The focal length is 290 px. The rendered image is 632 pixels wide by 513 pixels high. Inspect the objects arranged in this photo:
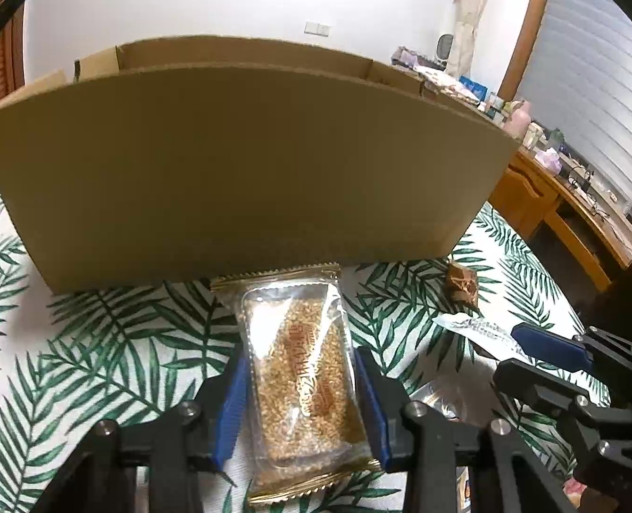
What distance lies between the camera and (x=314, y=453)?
90mm

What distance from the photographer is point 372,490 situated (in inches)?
4.02

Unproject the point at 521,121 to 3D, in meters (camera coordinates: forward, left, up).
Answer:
(1.190, -1.151, 0.783)

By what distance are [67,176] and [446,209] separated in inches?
8.57

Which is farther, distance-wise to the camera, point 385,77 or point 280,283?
point 385,77

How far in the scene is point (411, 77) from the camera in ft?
0.808

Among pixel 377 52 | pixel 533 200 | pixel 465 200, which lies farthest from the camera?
pixel 377 52

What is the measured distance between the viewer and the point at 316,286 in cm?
13.5

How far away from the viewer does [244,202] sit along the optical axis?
13.2 centimetres

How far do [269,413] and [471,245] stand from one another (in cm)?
25.9

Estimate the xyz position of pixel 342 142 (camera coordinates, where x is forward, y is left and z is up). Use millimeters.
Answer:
(123, -12, 51)

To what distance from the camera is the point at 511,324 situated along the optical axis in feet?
0.672

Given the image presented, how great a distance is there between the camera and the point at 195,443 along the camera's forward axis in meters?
0.061

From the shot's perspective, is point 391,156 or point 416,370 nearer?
point 391,156

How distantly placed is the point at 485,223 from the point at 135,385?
38.3cm

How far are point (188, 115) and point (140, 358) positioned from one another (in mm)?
117

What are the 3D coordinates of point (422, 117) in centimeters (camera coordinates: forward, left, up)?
(12.1, -5.1, 6.8)

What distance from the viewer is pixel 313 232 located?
0.164m

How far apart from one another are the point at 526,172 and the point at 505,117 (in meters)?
0.562

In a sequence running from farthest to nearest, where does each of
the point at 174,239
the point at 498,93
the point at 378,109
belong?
the point at 498,93 > the point at 174,239 > the point at 378,109

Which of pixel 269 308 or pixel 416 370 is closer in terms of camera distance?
pixel 269 308

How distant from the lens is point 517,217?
1.136 m

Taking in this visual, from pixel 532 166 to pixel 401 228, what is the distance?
131.6 centimetres
